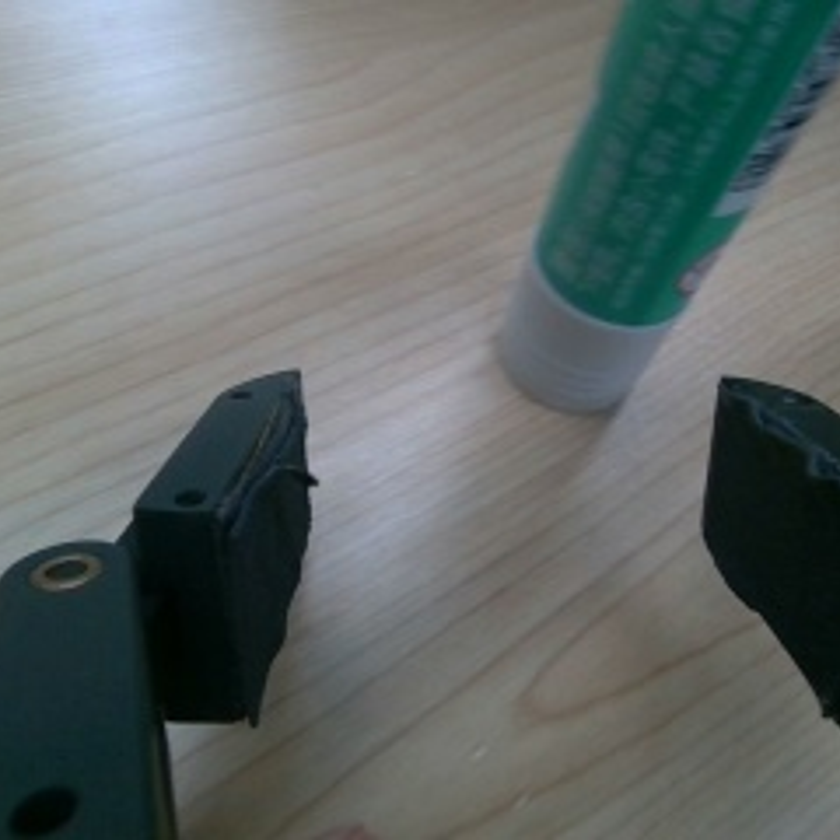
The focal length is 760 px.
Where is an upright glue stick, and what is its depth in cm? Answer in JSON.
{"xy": [663, 166], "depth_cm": 8.7}
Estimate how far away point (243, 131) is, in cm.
15.2
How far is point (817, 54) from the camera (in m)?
0.07
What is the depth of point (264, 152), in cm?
15.0
